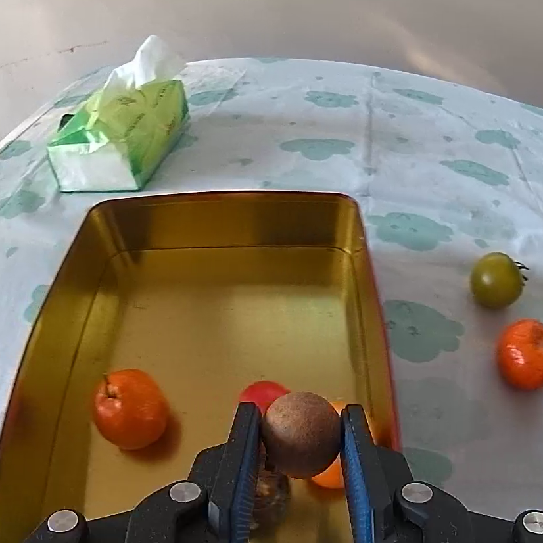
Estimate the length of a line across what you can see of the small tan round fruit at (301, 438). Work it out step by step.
Actual size ~ 2.5 cm
Edges: (301, 392), (301, 478)
Size in the image = 478 - 392 = 86 px
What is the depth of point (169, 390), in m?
0.214
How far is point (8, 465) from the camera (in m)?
0.142
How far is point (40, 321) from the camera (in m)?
0.182
